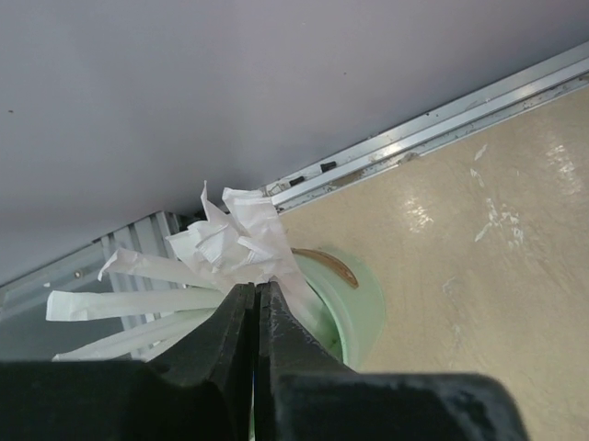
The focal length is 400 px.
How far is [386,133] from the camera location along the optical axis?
37.1 centimetres

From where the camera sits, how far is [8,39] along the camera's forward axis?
0.14 meters

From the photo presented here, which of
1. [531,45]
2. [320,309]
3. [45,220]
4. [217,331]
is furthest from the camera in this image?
[45,220]

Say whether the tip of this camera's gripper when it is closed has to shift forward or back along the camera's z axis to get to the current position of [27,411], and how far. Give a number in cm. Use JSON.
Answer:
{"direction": "back", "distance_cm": 11.7}

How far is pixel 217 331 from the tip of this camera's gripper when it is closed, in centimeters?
5.3

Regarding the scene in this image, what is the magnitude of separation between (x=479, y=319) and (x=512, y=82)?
193 millimetres

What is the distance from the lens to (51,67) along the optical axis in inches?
6.43

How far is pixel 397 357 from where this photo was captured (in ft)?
1.09

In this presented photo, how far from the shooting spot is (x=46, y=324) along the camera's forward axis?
0.46 meters

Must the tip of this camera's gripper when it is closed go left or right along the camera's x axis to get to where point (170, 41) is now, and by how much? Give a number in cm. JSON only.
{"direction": "left", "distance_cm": 4.2}

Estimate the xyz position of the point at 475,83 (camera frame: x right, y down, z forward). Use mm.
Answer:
(152, -116, 339)

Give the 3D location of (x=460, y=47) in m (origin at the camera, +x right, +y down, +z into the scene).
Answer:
(0.112, -0.117, 0.270)

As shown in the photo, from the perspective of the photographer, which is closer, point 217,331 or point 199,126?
point 217,331

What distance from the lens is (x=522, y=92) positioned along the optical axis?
0.32 meters

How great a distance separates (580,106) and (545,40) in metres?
0.06

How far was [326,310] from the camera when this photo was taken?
198 mm

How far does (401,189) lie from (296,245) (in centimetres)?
10.5

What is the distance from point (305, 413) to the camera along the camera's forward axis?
0.03 meters

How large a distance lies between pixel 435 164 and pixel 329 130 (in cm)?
9.2

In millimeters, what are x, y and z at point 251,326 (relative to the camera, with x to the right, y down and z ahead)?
(-12, 28, 105)

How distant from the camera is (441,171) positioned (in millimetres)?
330

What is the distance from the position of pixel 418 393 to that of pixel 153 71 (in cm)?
19.6

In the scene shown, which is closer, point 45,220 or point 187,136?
point 187,136

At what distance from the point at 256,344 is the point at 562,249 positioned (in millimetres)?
288

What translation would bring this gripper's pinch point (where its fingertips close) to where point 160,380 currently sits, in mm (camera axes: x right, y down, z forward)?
(0, -10, -108)

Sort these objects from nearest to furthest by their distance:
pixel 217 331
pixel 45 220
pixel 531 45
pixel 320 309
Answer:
pixel 217 331
pixel 320 309
pixel 531 45
pixel 45 220

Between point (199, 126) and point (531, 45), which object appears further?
point (531, 45)
